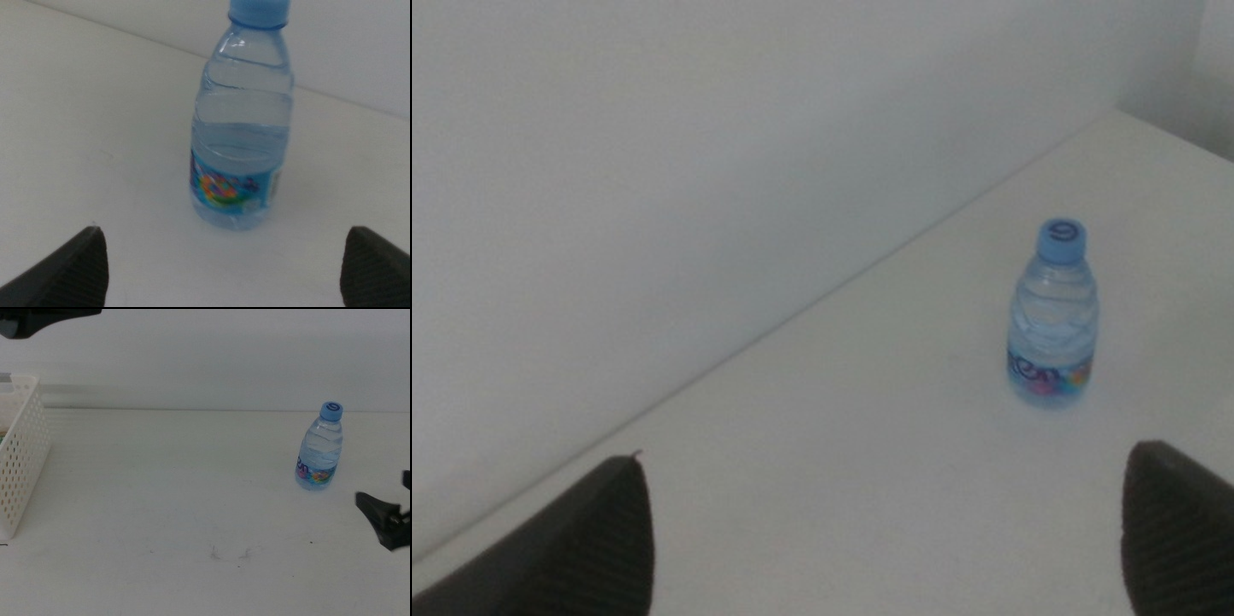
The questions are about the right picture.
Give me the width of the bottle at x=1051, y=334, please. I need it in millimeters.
61 millimeters
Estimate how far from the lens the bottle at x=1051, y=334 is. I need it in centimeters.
54.9 centimeters
